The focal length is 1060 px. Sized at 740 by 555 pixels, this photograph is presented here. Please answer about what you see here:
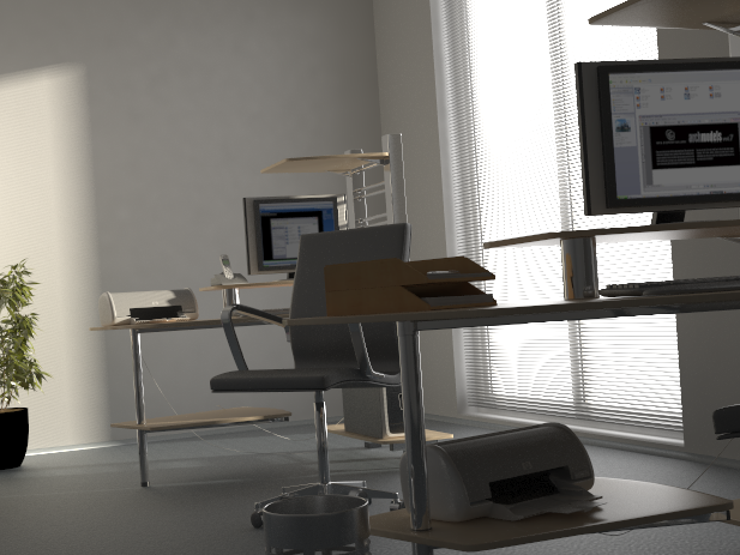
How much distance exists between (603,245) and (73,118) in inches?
127

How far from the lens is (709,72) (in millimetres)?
2691

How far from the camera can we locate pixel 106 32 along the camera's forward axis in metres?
6.48

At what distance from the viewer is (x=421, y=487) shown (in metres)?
2.18

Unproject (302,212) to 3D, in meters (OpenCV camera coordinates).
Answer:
(-0.33, -0.32, 5.21)

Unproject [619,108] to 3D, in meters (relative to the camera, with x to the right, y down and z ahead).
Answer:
(0.61, -0.41, 2.64)

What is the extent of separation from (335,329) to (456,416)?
8.67 ft

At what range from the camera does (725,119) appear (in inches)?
106

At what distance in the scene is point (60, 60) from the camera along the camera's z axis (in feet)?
20.9

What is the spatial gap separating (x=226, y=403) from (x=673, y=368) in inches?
117

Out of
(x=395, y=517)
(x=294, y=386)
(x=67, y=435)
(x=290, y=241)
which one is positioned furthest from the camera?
(x=67, y=435)

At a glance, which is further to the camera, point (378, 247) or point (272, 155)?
point (272, 155)

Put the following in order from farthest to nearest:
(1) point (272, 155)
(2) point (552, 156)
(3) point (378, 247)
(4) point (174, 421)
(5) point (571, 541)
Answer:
(1) point (272, 155), (2) point (552, 156), (4) point (174, 421), (3) point (378, 247), (5) point (571, 541)

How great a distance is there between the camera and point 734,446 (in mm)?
4342

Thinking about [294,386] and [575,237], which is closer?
[575,237]

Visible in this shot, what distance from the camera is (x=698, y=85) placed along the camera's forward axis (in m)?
2.69

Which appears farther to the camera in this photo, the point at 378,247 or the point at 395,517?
the point at 378,247

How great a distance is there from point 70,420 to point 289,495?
2.95 m

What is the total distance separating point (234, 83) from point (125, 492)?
122 inches

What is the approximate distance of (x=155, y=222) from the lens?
6.55 metres

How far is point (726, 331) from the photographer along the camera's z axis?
14.3 feet

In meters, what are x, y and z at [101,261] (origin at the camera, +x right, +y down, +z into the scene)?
(-1.63, -0.10, 6.40)

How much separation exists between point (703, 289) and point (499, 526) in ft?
2.04
